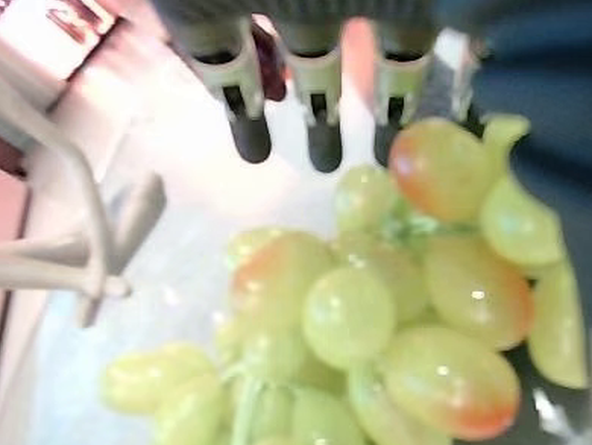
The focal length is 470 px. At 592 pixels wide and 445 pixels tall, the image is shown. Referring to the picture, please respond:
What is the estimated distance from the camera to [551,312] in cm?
11.7

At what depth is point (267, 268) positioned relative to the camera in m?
0.132

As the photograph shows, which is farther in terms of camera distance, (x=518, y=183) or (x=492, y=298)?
(x=492, y=298)

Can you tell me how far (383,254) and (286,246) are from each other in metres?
0.027

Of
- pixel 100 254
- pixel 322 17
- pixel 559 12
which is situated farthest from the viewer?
pixel 100 254

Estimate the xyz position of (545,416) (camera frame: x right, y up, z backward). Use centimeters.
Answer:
(6.6, -5.1, -11.5)

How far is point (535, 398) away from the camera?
0.119 meters

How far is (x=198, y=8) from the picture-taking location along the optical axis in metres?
0.087

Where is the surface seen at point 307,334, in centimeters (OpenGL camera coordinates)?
(0.2, -2.8, -11.7)

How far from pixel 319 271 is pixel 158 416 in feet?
0.215

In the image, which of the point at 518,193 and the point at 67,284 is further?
the point at 67,284

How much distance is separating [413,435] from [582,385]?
4.5 centimetres

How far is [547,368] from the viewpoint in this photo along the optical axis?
4.63 inches

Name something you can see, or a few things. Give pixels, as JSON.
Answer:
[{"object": "grapes", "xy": [351, 378]}]

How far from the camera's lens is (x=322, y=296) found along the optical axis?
114 mm

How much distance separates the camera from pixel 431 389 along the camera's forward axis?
108 millimetres

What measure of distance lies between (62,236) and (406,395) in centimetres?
30.7

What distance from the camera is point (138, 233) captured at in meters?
0.351
